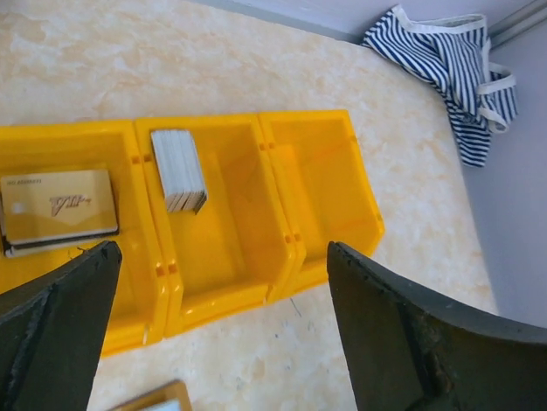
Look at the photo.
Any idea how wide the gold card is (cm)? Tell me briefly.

5.6 cm, roughly.

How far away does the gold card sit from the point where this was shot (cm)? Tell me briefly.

I'd say 31.5 cm.

